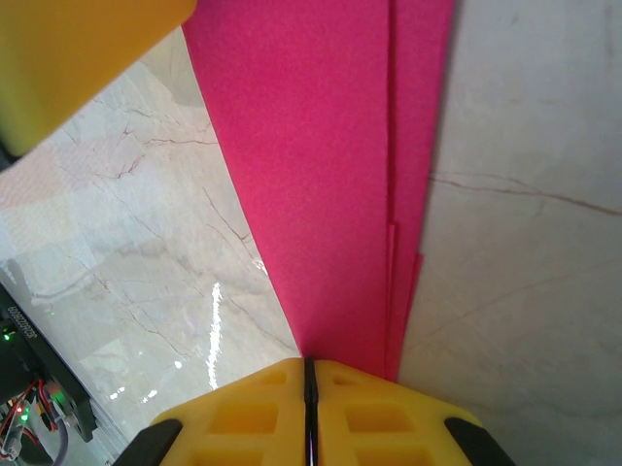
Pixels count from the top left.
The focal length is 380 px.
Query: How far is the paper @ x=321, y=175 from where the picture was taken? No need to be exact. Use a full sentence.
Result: The picture puts the paper @ x=321, y=175 at a depth of 7 cm.
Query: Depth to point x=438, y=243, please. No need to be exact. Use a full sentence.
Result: The picture puts point x=438, y=243 at a depth of 6 cm.
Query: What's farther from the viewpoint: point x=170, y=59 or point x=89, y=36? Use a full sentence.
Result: Checking point x=170, y=59 against point x=89, y=36, the farther from the camera turns out to be point x=170, y=59.
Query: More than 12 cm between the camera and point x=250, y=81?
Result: no
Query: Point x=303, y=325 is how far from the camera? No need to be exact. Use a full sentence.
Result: Seen from the camera, point x=303, y=325 lies at a depth of 9 cm.
